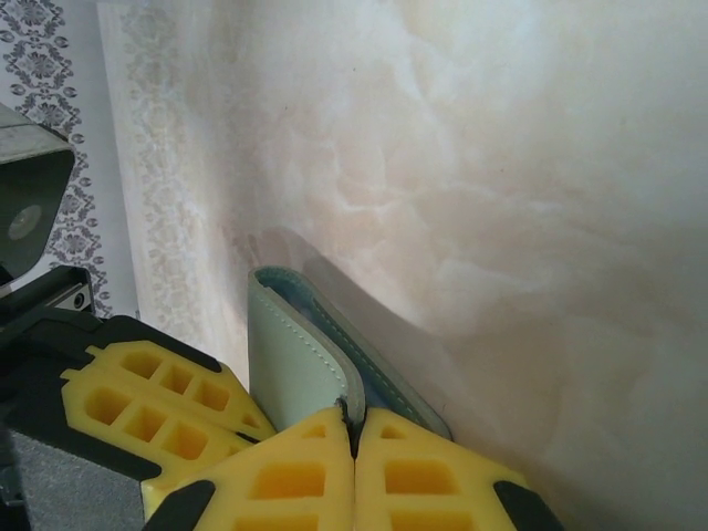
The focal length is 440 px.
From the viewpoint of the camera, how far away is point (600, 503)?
6.4cm

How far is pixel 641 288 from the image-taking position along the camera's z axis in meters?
0.054

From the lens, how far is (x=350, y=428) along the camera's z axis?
0.269ft

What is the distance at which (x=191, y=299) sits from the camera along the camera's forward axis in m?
0.298

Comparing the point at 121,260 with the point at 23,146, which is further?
the point at 121,260

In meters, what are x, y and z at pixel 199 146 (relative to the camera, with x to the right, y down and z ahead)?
(-0.078, -0.062, 0.219)

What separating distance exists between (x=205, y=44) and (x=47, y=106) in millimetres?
512

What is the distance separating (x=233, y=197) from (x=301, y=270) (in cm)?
6.5

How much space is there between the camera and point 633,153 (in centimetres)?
5.3

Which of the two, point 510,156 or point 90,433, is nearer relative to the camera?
point 510,156

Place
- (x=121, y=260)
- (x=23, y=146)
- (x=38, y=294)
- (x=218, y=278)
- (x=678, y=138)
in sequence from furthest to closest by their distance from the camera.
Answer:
1. (x=121, y=260)
2. (x=218, y=278)
3. (x=38, y=294)
4. (x=23, y=146)
5. (x=678, y=138)

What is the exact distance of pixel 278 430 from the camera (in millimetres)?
133

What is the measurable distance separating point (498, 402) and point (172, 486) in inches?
3.23

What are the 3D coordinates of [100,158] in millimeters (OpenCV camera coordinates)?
(-355, -156, 603)

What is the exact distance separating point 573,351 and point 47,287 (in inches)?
6.58

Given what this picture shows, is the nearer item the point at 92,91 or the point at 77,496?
the point at 77,496

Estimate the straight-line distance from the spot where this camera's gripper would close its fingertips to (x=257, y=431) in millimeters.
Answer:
51

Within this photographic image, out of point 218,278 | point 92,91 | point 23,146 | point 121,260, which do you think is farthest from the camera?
point 121,260

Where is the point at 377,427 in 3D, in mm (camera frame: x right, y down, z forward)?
(4, 29, 81)

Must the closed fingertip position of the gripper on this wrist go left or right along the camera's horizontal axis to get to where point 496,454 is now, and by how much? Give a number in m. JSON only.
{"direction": "right", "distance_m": 0.026}

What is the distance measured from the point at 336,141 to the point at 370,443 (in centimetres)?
7.1

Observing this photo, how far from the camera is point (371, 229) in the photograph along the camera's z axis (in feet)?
0.336

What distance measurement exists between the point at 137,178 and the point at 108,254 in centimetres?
26.9

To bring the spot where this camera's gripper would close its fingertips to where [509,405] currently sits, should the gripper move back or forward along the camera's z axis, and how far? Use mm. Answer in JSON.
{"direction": "back", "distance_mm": 18}

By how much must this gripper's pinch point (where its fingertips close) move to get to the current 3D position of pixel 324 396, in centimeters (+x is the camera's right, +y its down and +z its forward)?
(-0.8, -0.5, 0.9)

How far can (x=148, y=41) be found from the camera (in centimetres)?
28.5

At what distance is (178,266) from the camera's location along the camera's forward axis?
318mm
